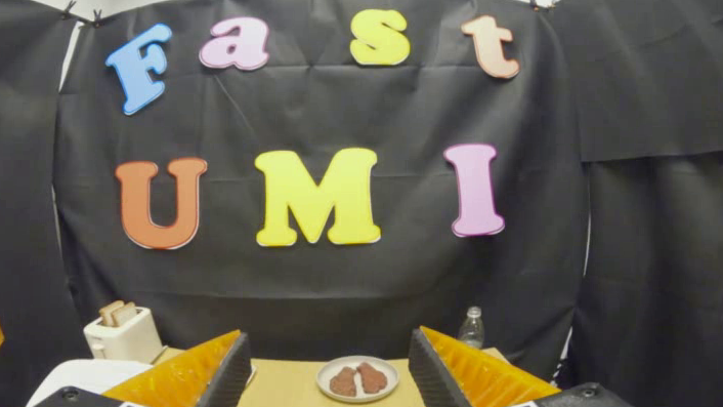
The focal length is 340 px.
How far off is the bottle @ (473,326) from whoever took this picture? Around 25.8 in
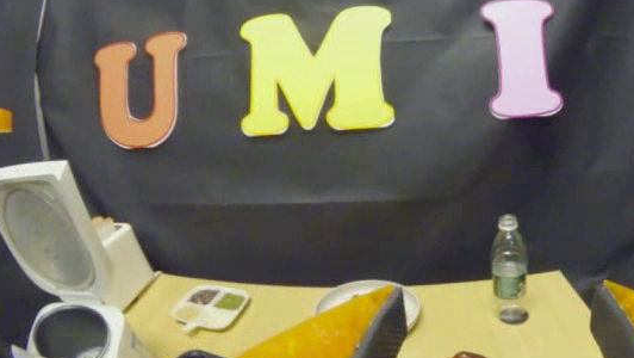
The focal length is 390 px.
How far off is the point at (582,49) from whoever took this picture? Around 26.2 in
